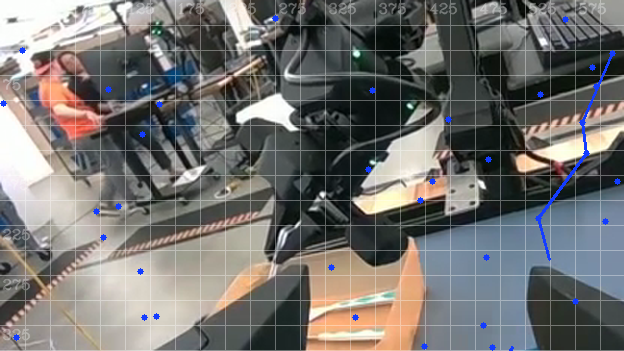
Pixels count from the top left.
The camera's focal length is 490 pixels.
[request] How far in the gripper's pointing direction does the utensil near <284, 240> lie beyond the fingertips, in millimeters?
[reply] 317 millimeters or so.
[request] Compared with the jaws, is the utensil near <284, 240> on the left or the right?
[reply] Should be left.
